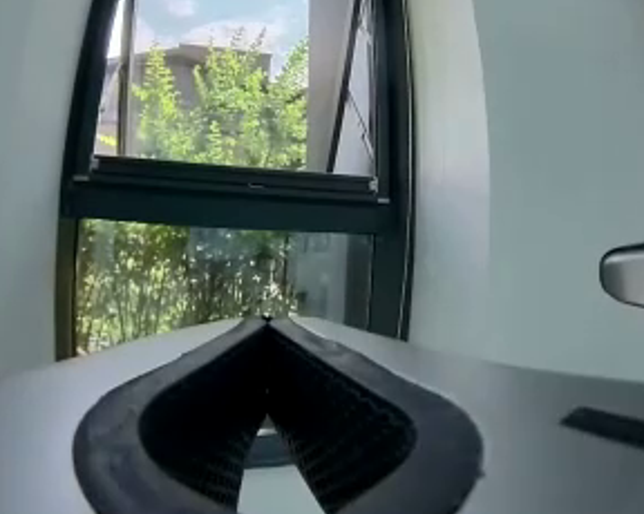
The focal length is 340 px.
(1) Estimate how far from the lens the point at (x=405, y=197) is. [cm] Digits only.
Solution: 79.3
(2) What's the distance between the point at (x=171, y=117) and the point at (x=562, y=331) in cm? Digits only.
Solution: 109.5
(3) Need depth of the point at (x=448, y=124) from the camera. [cm] Digits only.
Solution: 66.8
(4) Of the two, the point at (x=65, y=296) and the point at (x=171, y=117), which is closest to the camera?
Solution: point at (x=65, y=296)
(5) Given the point at (x=562, y=331) and the point at (x=510, y=211), return the one farther from the camera.
Solution: point at (x=562, y=331)
